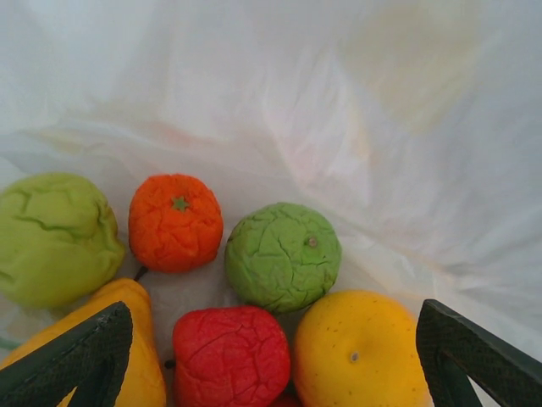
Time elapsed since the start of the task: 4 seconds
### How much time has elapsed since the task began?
4 seconds

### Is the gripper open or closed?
The gripper is open.

### Check whether the fruits near (x=283, y=255) lies at a greater depth than the spot at pixel (x=539, y=270).
no

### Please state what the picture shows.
The picture shows a group of colourful, wrinkled fruit-like objects on a whitish surface, seen between two dark gripper fingers.

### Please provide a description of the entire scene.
Several wrinkled, fruit-like objects in green, orange, red and yellow are gathered on a pale, whitish surface. A pear-shaped yellow one lies at the lower left, while the others are mostly round. Two dark gripper fingers extend into view from the lower corners.

